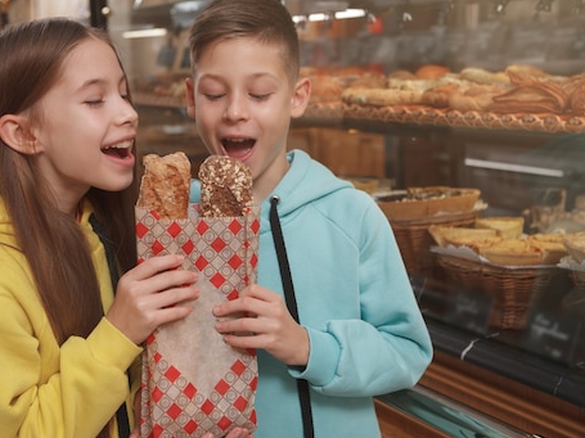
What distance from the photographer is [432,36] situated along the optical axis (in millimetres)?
2568

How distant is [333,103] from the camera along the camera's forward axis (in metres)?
2.52

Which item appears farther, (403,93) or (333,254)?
(403,93)

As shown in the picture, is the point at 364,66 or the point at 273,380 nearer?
the point at 273,380

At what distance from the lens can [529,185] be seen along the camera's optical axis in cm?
230

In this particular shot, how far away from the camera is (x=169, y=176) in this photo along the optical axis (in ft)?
3.39

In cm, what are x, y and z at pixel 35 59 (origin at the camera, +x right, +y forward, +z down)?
(-41, 119, -25)

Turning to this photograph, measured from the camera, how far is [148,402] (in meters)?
1.05

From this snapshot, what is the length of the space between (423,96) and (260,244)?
113 cm

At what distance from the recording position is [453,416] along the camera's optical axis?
1311mm

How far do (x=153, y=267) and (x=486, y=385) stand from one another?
1.00 meters

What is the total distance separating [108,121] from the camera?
1209mm

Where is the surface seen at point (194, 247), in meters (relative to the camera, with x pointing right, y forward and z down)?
(-0.13, 1.01, 0.04)

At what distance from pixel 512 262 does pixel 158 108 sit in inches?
86.1

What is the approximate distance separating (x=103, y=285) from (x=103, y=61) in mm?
384

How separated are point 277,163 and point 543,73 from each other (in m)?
1.20

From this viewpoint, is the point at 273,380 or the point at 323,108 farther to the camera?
the point at 323,108

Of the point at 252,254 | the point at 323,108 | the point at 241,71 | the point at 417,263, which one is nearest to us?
the point at 252,254

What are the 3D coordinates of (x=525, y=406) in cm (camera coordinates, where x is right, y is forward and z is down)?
(49, 163, 40)

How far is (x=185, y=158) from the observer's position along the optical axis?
1075 mm

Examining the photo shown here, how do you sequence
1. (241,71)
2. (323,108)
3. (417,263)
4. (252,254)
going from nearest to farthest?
(252,254)
(241,71)
(417,263)
(323,108)

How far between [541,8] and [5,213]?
156cm

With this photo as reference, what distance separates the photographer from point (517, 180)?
7.64 feet
